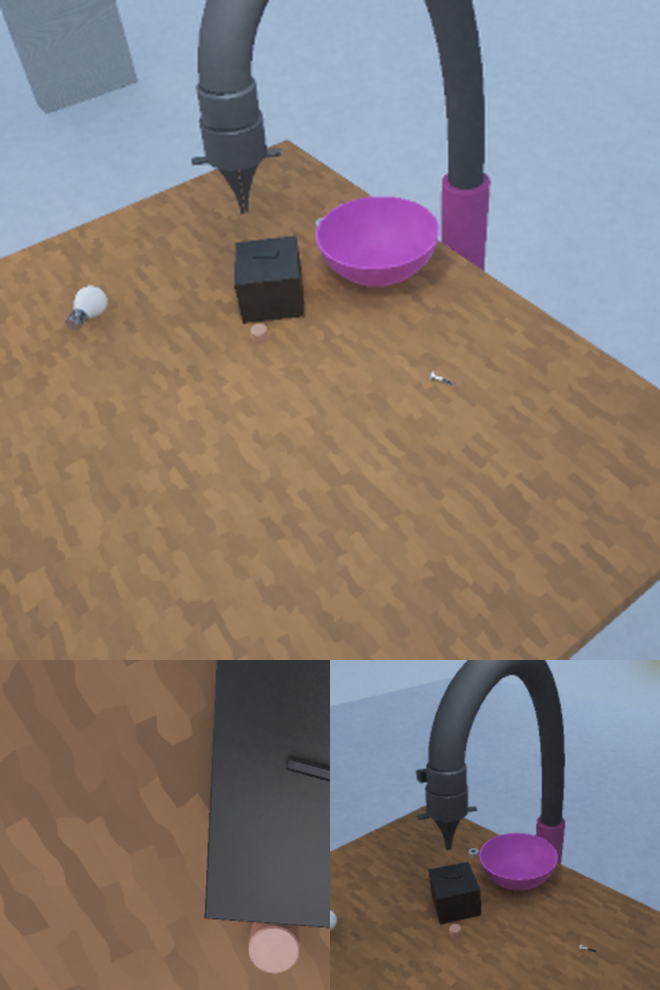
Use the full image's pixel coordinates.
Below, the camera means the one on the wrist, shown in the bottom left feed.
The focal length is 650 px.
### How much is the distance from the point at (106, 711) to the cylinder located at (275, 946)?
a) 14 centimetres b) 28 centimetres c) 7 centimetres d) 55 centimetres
a

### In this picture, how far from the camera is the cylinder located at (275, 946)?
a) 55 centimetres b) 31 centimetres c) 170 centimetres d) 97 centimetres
b

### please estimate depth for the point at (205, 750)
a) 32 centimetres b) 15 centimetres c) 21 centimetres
a

